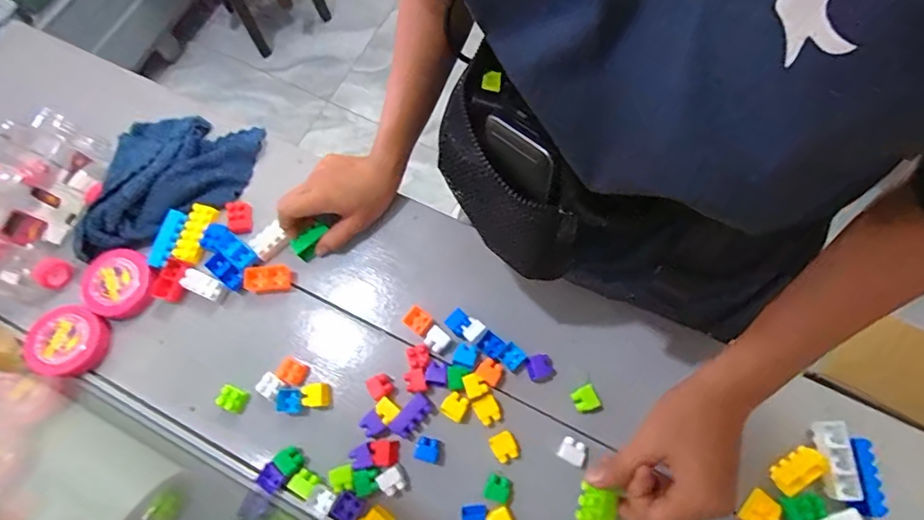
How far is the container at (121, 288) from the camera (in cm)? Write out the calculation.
Edge pixels: (80, 284), (151, 284)
True size ≈ 7.1 cm
Size in pixels = 151 − 80 = 71 px
Focal length ≈ 480 px
Distance from the camera = focal length × true size ÷ size in pixels = 480 × 7.1 ÷ 71 = 48.0 cm
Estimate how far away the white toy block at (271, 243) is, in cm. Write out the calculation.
Edge pixels: (255, 253), (284, 230)
True size ≈ 3.7 cm
Size in pixels = √((284 − 255)² + (253 − 230)²) = 37 px
Distance from the camera = focal length × true size ÷ size in pixels = 480 × 3.7 ÷ 37 = 48.0 cm
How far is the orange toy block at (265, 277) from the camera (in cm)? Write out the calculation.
Edge pixels: (242, 281), (294, 276)
True size ≈ 5.1 cm
Size in pixels = √((294 − 242)² + (281 − 276)²) = 52 px
Distance from the camera = focal length × true size ÷ size in pixels = 480 × 5.1 ÷ 52 = 47.1 cm
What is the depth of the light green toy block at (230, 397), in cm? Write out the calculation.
Edge pixels: (218, 392), (245, 406)
True size ≈ 2.8 cm
Size in pixels = √((245 − 218)² + (406 − 392)²) = 30 px
Distance from the camera = focal length × true size ÷ size in pixels = 480 × 2.8 ÷ 30 = 44.8 cm
